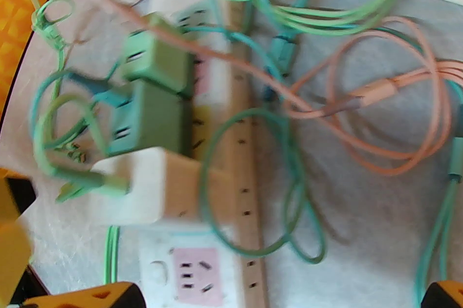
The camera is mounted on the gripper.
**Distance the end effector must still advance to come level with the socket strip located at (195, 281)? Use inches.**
About 2 inches along the axis.

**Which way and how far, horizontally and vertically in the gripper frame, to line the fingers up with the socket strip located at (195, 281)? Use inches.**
Move the gripper 2 inches to the left and 3 inches down.

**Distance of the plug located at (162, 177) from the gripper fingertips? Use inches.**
Around 3 inches to the plug located at (162, 177).

